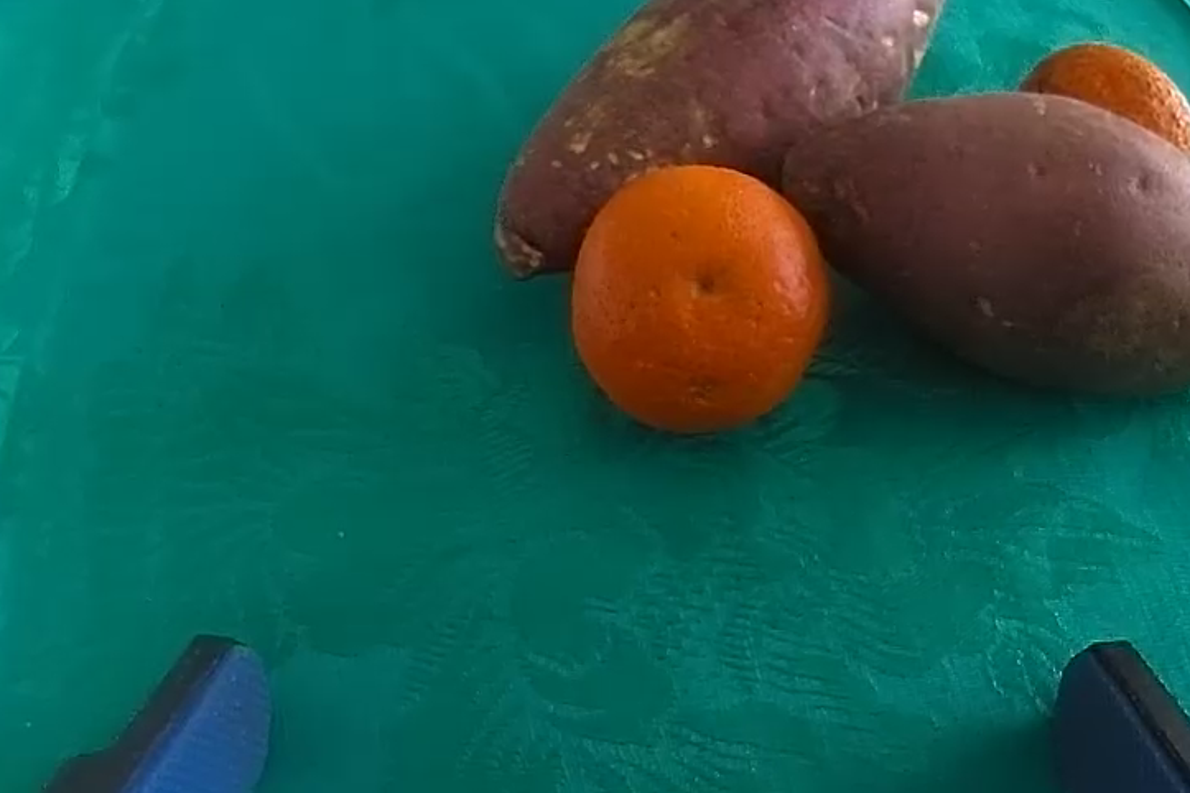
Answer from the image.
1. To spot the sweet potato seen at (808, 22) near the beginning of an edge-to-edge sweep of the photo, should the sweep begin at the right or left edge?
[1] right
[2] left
1
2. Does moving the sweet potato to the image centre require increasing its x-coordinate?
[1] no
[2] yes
1
